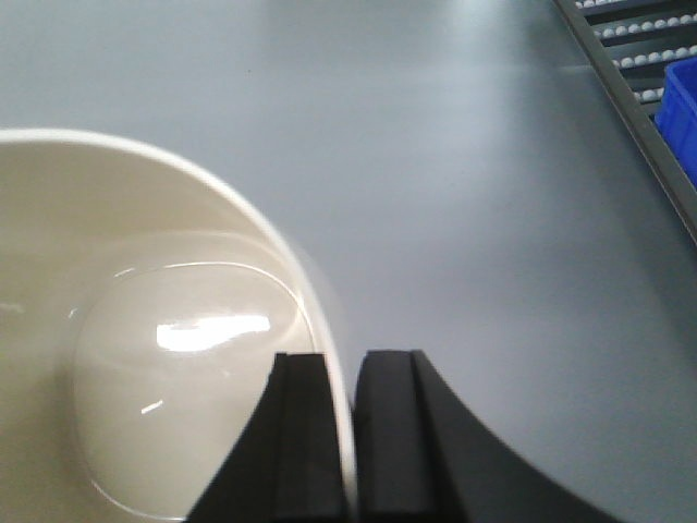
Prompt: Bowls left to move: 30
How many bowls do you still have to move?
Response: 30 bowls

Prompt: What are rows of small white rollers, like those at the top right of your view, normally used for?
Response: Letting items slide along easily

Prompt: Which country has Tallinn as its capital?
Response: Estonia

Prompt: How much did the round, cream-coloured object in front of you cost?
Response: I can't tell its price from the photo.

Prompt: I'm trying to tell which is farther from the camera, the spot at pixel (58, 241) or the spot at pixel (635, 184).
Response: The spot at pixel (635, 184).

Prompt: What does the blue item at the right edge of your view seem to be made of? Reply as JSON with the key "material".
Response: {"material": "plastic"}

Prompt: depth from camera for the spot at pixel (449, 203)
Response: 1.44 meters.

